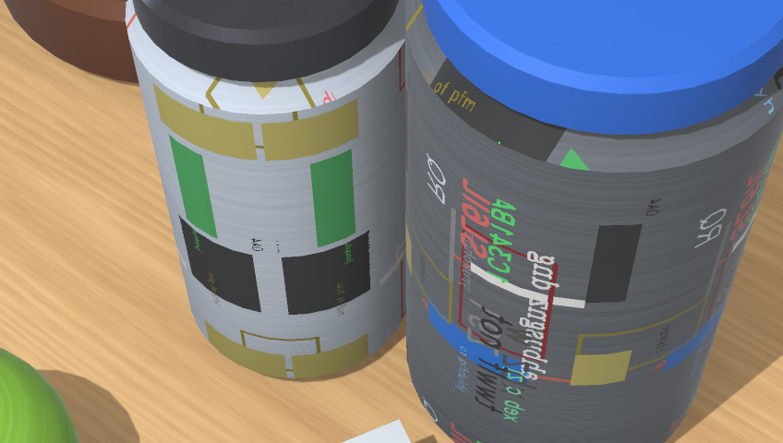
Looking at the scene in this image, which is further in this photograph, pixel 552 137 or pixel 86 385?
pixel 86 385

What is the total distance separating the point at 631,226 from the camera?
10.89 inches

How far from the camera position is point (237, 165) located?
310 millimetres

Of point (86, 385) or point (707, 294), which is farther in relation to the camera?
point (86, 385)

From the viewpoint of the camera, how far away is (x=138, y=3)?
0.961ft

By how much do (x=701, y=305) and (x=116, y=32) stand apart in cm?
19.7

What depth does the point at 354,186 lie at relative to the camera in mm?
324

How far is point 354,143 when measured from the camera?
12.29 inches

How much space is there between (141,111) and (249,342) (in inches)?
4.06

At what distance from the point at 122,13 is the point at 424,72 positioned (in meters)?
0.17

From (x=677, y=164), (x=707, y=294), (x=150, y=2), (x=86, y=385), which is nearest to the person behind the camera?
(x=677, y=164)

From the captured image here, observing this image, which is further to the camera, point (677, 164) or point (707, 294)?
point (707, 294)

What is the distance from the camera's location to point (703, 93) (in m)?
0.25

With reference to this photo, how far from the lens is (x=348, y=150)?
1.027 feet

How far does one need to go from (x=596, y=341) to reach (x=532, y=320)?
0.01 meters

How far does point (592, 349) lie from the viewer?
314mm

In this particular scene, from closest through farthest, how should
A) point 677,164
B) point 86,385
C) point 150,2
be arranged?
1. point 677,164
2. point 150,2
3. point 86,385

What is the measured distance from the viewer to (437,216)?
0.997ft

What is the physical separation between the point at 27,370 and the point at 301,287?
0.07 meters

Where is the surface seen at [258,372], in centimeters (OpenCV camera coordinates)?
(-3.5, 3.9, 38.5)

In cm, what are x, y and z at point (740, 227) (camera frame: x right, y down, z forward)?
(7.1, 0.1, 30.1)

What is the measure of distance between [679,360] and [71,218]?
0.18 meters

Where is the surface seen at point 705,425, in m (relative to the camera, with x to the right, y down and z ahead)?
(0.081, 0.053, 0.381)
